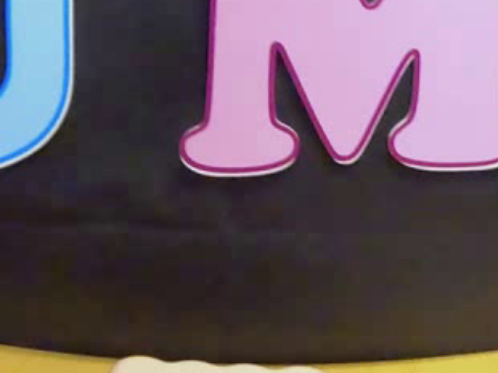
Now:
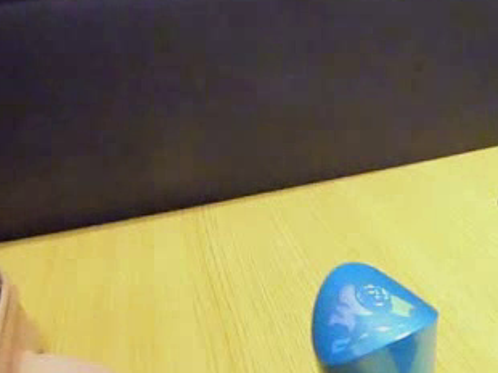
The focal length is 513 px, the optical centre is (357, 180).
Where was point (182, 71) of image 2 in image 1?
[431, 280]
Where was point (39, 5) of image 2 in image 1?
[346, 231]
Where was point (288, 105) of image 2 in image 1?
[492, 304]
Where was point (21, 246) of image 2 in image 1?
[275, 371]
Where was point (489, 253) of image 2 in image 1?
out of view
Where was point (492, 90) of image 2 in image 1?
out of view
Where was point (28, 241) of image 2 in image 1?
[279, 368]
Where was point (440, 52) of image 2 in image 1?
out of view
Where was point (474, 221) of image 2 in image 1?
out of view
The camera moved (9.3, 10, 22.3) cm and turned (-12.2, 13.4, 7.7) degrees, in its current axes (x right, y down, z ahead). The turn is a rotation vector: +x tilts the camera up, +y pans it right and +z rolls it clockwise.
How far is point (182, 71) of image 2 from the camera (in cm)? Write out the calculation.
Same point in image 1: (431, 280)
Lens distortion: too large to triangulate
Depth by eye ≈ 38.0 cm
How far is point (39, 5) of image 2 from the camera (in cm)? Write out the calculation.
Same point in image 1: (346, 231)
Lens distortion: too large to triangulate
Depth by eye ≈ 30.0 cm
